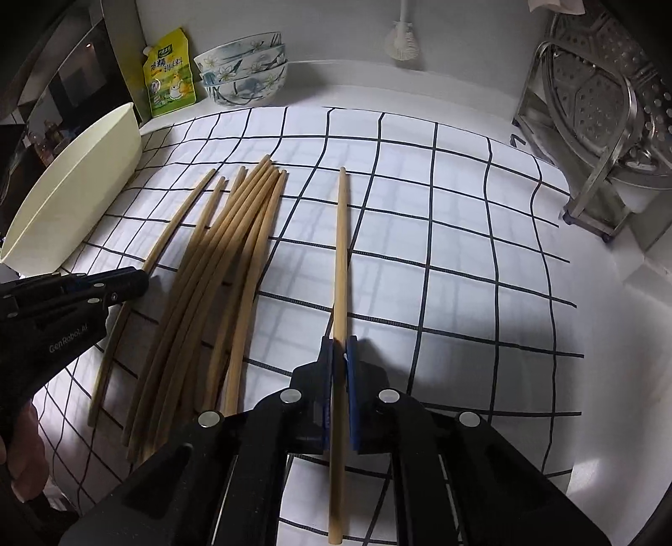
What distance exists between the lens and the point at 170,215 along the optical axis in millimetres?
184

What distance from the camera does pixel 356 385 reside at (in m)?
0.081

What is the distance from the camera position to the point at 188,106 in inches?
13.27

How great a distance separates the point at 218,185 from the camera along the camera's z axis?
0.629 ft

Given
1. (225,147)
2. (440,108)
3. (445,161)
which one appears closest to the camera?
(445,161)

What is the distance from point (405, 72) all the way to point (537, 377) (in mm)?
396

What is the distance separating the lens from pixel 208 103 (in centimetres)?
32.4

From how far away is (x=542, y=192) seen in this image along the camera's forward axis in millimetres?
157

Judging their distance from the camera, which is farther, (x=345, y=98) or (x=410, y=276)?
(x=345, y=98)

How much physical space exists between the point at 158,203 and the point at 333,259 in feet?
0.607

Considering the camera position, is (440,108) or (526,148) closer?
(526,148)

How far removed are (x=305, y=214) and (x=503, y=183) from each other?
0.545ft

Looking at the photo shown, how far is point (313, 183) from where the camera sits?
189mm

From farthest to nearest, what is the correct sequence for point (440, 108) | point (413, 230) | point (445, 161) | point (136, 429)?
point (440, 108)
point (445, 161)
point (413, 230)
point (136, 429)

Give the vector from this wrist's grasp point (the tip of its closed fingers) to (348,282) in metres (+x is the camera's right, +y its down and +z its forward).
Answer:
(0.005, -0.039, 0.019)

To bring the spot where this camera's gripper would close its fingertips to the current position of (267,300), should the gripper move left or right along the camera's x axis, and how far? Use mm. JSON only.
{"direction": "left", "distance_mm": 41}

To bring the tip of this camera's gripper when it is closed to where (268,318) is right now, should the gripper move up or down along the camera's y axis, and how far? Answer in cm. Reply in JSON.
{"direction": "up", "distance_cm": 1.9}

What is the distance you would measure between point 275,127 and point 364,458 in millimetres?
276

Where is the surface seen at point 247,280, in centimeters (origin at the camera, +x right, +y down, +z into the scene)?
(-5.3, -0.3, 14.6)

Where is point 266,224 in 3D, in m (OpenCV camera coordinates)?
(-0.048, -0.042, 0.167)

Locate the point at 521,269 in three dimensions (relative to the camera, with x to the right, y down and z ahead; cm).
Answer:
(12.6, -1.2, 14.5)

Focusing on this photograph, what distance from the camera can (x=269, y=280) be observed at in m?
0.150

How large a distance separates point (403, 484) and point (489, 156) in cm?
22.0

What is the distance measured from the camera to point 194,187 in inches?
7.82

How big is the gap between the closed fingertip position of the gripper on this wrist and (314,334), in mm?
18

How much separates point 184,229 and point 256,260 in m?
0.080

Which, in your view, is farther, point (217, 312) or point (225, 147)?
point (225, 147)
